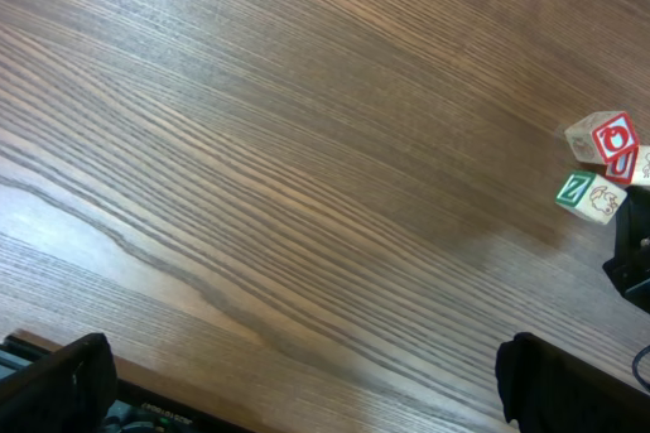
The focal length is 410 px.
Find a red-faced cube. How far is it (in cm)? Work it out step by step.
Location: (602, 138)
Edge pixels: (591, 114), (614, 160)
Size in the image = sqrt((614 - 591)^2 + (160 - 114)^2) = 51 px
Physical size: about 4.0 cm
Depth = focal length * physical size / size in the image = 410 * 4.0 / 51 = 32.2 cm
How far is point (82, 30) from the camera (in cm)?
29.8
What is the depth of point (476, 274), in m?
0.351
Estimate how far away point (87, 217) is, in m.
0.326
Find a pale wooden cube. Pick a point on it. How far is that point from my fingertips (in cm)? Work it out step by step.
Where the fingertips would meet: pixel (309, 355), depth: about 9.5 cm
Pale wooden cube: pixel (591, 196), depth: about 30.9 cm
Ahead = object depth - fingertip depth = 30.9 - 9.5 = 21.4 cm
Right of the fingertips: about 21.2 cm
Down from the fingertips: about -4.4 cm
Distance = sqrt(ahead^2 + right^2 + down^2) = sqrt(21.4^2 + 21.2^2 + (-4.4)^2) = 30.4 cm
